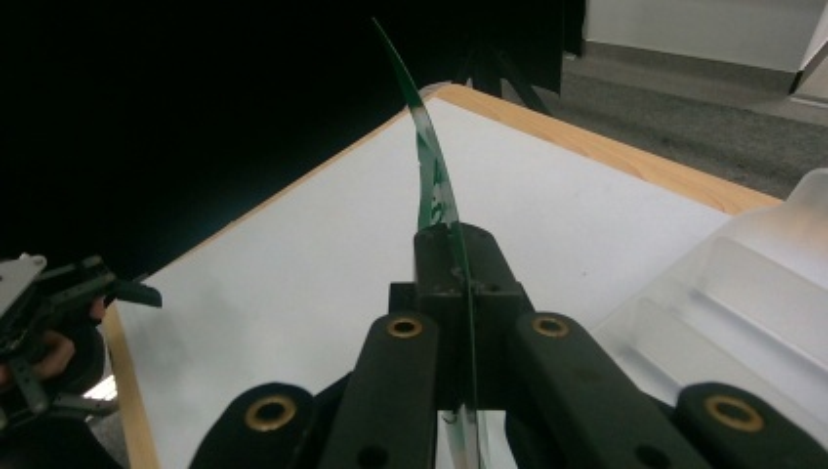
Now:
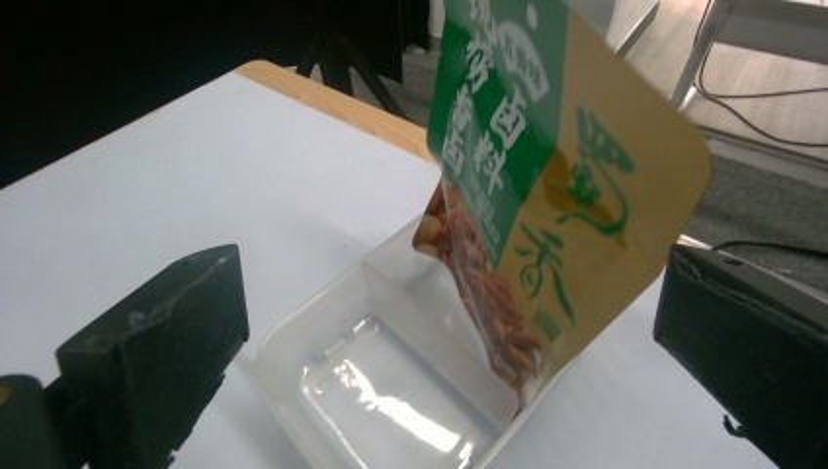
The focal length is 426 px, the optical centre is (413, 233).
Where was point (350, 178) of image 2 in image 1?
[575, 203]
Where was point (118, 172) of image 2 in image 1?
[350, 193]
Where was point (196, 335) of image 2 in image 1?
on the gripper
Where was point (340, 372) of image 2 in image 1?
hidden
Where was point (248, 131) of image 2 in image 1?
[461, 155]
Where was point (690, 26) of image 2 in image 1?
out of view
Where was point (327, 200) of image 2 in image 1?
[554, 225]
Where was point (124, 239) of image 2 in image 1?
[367, 255]
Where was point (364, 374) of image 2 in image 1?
hidden
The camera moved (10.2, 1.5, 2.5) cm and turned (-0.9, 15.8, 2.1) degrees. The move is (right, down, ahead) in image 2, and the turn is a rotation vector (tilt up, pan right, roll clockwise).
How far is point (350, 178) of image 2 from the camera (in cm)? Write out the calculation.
Same point in image 1: (575, 203)
Lens distortion: small
Without the rotation = (575, 203) rotated by (0.9, -15.8, -2.1) degrees = (449, 195)
Parallax in x = 449 − 350 = 99 px
Pixels from centre = 449 − 413 = 36 px
Depth = (focal length × move right − pixels from centre × move ahead) / parallax = (426 × 10.2 − 36 × 2.5) / 99 = (4345.2 − 90) / 99 = 4255.2 / 99 = 43.0 cm
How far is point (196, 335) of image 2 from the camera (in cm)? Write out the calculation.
Same point in image 1: it moves with the camera, so can't triangulate
Depth by eye ≈ 7.0 cm
